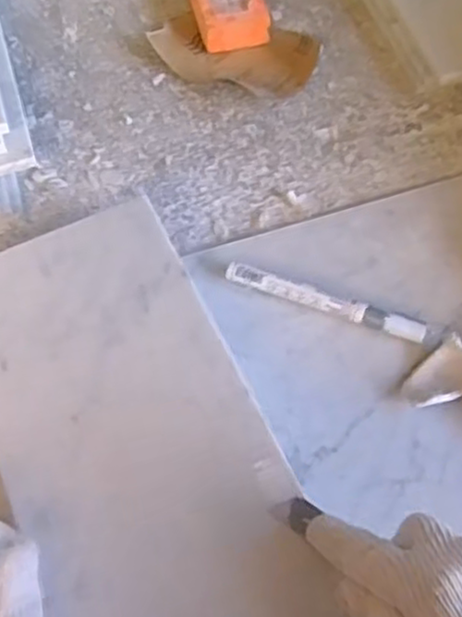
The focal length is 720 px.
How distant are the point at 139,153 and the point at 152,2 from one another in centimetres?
18.7

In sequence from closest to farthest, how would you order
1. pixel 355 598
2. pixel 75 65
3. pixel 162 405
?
pixel 355 598 < pixel 162 405 < pixel 75 65

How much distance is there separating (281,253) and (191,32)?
25.4 centimetres

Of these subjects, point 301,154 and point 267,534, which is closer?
point 267,534

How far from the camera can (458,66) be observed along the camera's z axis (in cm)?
60.5

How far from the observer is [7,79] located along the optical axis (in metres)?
0.587

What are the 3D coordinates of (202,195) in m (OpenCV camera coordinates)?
(-0.023, -0.090, 0.573)

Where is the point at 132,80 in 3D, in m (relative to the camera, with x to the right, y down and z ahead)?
(-0.088, -0.204, 0.634)

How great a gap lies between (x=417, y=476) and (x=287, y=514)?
0.103 m

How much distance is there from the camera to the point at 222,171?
0.586 m

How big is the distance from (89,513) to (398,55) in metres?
0.469

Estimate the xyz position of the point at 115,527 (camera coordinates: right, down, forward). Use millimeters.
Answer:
(-64, 120, 406)

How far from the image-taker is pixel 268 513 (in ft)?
1.338

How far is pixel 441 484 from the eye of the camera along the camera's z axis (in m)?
0.461

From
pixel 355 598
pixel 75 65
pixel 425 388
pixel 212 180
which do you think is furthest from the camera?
pixel 75 65

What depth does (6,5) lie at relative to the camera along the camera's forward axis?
2.226ft

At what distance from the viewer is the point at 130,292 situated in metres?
0.465

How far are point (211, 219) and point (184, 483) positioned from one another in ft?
0.729

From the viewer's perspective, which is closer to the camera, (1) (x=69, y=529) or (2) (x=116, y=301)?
(1) (x=69, y=529)

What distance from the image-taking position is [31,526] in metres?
0.406

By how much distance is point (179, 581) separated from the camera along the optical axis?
0.399 m

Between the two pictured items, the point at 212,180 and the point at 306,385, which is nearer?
the point at 306,385

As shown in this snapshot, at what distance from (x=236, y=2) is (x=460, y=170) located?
0.247 metres
